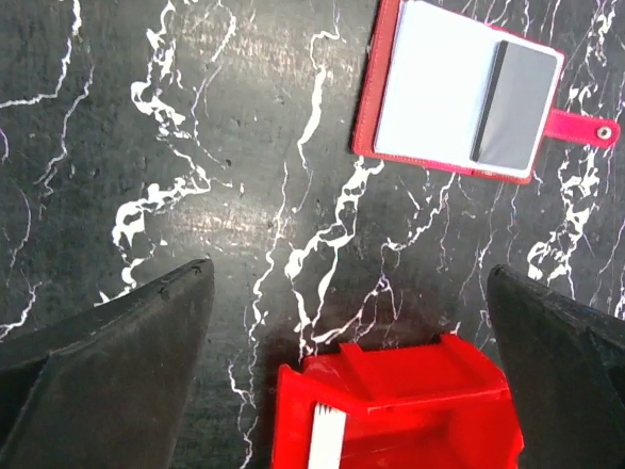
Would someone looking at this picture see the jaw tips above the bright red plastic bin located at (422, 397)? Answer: Yes.
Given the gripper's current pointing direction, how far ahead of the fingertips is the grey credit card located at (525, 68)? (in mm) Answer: 245mm.
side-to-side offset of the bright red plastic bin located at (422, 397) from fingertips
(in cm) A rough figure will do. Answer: 5cm to the right.
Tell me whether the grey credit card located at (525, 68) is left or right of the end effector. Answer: Right.
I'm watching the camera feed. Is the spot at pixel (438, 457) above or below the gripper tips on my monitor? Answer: Below.
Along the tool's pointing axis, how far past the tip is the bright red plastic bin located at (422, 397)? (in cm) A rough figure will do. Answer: 3cm.
